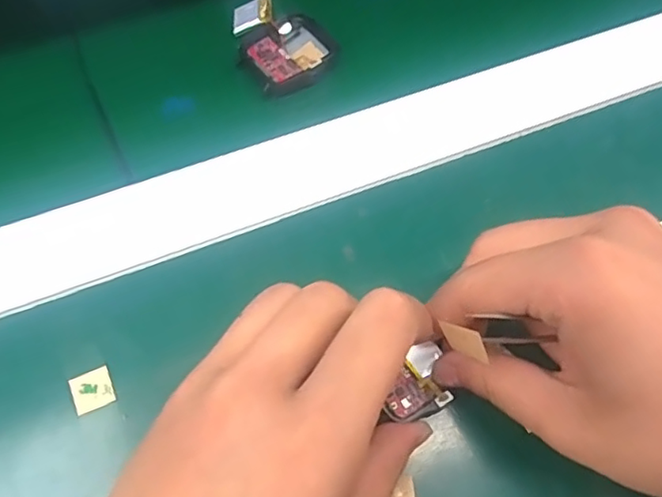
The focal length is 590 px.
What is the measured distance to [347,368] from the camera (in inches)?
6.37

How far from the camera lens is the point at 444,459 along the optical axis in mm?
231

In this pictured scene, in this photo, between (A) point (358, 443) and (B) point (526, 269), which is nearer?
(A) point (358, 443)

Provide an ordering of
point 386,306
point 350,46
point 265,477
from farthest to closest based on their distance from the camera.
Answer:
point 350,46 > point 386,306 > point 265,477

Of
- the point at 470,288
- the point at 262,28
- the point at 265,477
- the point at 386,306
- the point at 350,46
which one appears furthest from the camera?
the point at 350,46

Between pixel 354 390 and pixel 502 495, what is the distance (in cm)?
10.6

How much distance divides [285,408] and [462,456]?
10.4cm

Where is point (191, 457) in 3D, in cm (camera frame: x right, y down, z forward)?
(-3.8, 5.7, 16.3)

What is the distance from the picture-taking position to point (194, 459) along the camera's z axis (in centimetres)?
16.2

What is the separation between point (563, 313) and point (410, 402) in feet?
0.26

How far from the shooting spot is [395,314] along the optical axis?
17.2cm

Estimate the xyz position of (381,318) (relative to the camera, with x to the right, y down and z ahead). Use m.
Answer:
(0.015, 0.020, 0.171)

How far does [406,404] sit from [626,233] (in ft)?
0.34

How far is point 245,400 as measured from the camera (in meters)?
0.16

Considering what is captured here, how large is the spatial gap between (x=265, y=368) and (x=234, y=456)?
25 mm

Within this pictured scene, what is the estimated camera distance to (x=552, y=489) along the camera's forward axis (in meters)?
0.23

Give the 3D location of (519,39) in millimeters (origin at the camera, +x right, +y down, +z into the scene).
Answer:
(301, -335, 942)

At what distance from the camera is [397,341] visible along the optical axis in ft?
0.55

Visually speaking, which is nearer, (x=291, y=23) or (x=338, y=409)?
(x=338, y=409)

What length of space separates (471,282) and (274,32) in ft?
0.59

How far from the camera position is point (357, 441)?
0.517ft

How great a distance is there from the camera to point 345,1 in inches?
44.08

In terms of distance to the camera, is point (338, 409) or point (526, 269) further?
point (526, 269)
